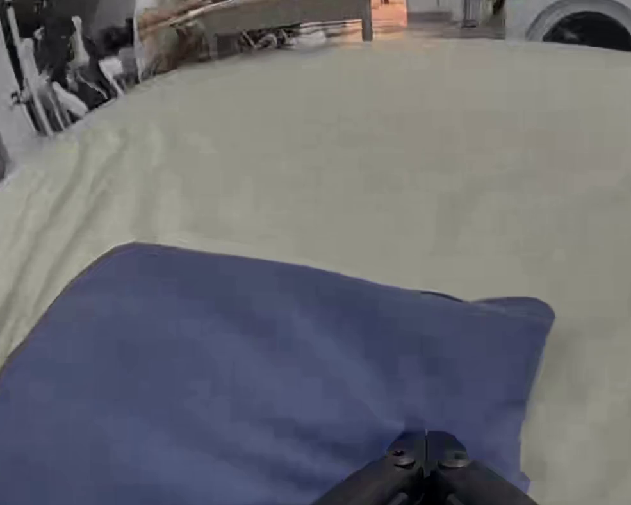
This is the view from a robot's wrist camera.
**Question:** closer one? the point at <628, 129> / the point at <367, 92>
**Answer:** The point at <628, 129>

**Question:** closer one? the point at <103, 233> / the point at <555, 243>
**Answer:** The point at <555, 243>

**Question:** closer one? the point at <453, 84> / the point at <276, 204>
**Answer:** The point at <276, 204>

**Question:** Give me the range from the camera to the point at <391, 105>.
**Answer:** 0.367 m

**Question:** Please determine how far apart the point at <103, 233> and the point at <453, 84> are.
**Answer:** 0.414 m

